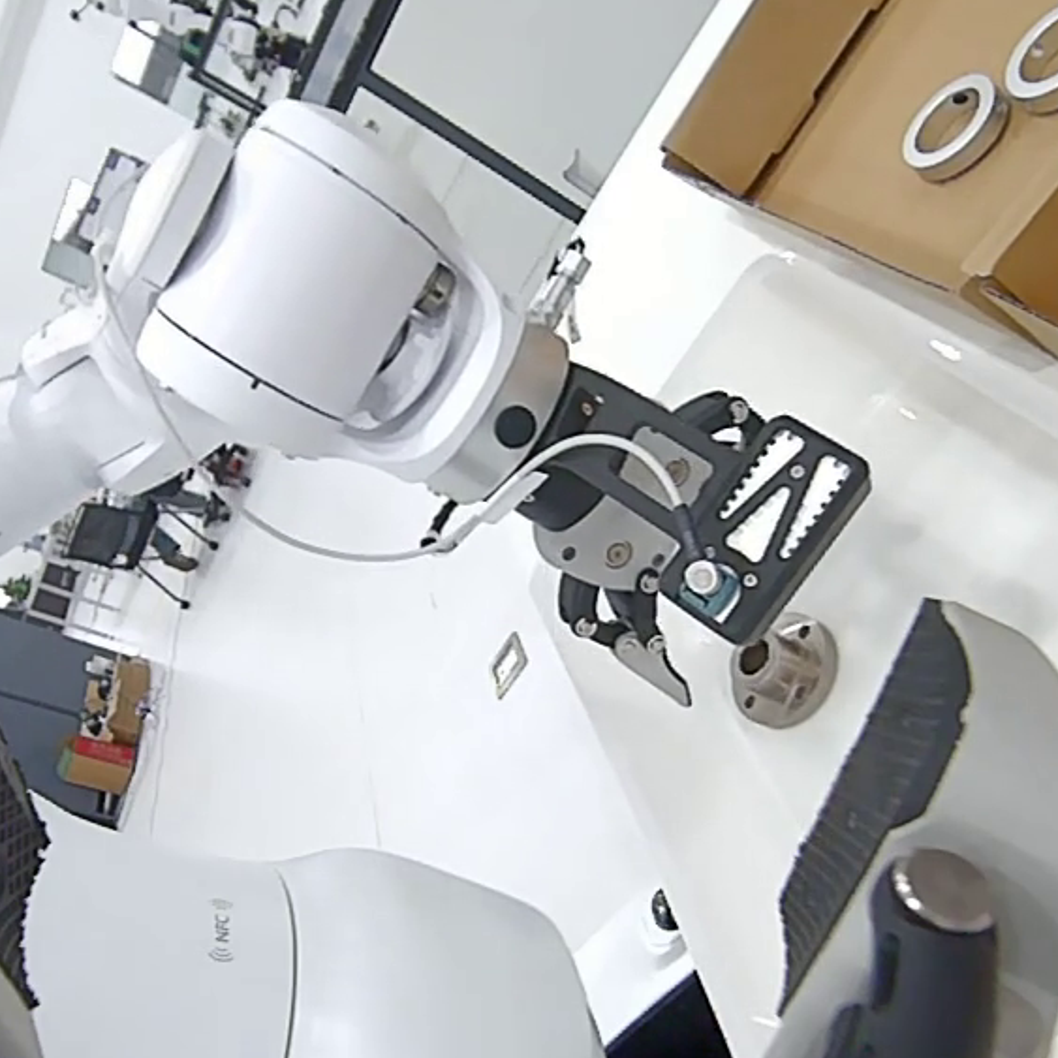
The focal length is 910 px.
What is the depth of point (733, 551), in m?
0.276
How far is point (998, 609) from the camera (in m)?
0.346
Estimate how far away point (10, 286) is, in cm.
588.0
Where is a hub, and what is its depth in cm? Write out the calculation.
Position in the image: (784, 666)
Endpoints: (737, 707), (835, 648)
Apparent size = sqrt((835 - 737)^2 + (707 - 648)^2) = 114 px
Physical size: about 5.3 cm
Depth = focal length * physical size / apparent size = 910 * 5.3 / 114 = 42.3 cm
